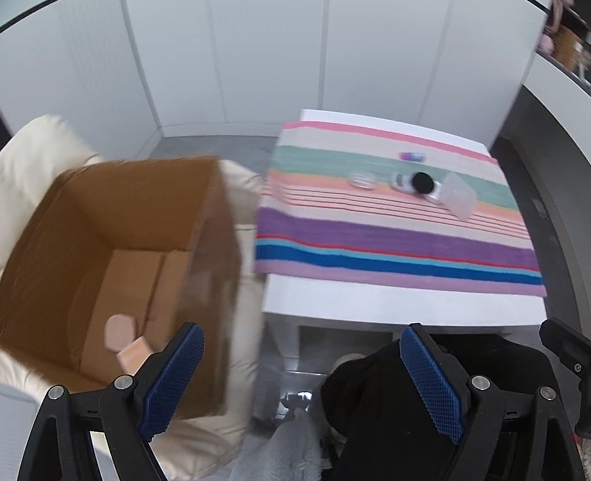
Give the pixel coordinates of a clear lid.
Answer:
[458,195]

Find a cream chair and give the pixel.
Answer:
(4, 201)

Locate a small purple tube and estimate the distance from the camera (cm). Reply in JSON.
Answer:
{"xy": [412, 156], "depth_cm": 54.4}

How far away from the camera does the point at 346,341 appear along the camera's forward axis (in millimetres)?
774

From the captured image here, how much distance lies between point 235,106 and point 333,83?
1.602ft

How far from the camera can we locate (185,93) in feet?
3.71

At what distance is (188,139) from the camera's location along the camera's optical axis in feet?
4.42

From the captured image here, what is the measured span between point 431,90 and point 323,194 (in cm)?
91.0

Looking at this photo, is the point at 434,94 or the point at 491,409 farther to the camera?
the point at 434,94

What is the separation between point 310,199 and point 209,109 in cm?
104.7

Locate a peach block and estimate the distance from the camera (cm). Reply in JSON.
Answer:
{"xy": [134, 353], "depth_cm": 31.0}

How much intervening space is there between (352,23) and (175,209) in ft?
3.19

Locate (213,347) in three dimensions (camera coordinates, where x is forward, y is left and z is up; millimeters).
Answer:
(293, 99, -125)

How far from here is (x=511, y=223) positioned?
467 mm

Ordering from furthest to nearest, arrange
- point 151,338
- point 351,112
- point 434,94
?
point 351,112, point 434,94, point 151,338

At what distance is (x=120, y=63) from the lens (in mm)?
837

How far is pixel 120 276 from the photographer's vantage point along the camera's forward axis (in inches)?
17.05

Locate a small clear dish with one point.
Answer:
(362, 180)

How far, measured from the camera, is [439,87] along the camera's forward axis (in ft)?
3.01

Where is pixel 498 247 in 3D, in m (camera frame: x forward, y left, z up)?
(0.432, -0.408, -0.008)

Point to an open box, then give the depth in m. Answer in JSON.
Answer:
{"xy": [118, 258], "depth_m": 0.455}

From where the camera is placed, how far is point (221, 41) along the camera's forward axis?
2.939 ft

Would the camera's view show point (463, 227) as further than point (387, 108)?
No
